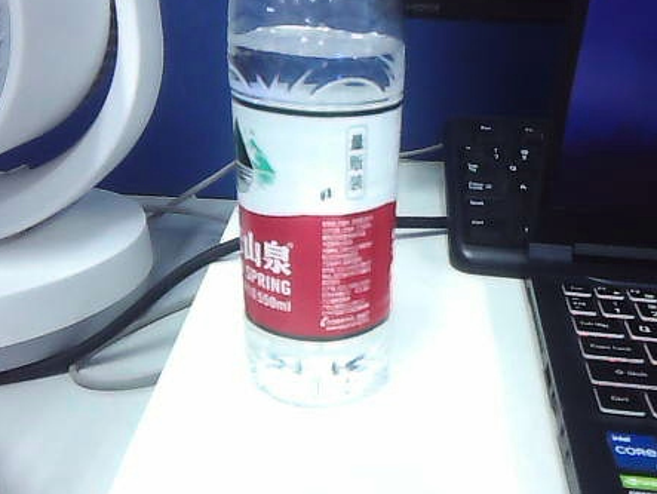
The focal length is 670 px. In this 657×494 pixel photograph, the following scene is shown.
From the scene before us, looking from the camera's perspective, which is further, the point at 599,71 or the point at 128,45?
the point at 128,45

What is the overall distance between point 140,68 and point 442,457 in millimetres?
282

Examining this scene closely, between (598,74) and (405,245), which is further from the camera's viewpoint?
(405,245)

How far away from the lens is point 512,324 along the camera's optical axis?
338 mm

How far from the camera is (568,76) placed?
12.75 inches

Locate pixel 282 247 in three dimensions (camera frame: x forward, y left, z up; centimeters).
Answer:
(25.0, 1.7, 0.0)

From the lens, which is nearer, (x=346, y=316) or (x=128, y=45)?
(x=346, y=316)

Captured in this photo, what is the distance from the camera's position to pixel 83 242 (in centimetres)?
43.0

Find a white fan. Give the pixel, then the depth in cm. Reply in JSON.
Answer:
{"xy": [5, 131], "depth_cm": 34.7}

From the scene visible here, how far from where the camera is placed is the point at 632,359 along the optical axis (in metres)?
0.28

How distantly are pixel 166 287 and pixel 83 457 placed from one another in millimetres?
107

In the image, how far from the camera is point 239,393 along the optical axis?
0.945 ft

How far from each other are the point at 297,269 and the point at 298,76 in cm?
7.0

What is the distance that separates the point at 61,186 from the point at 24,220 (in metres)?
0.03

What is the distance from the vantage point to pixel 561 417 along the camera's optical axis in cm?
25.3

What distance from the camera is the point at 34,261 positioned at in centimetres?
40.2

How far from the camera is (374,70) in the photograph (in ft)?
0.74

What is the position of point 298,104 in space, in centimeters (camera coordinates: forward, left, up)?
(22.6, 1.0, 4.7)
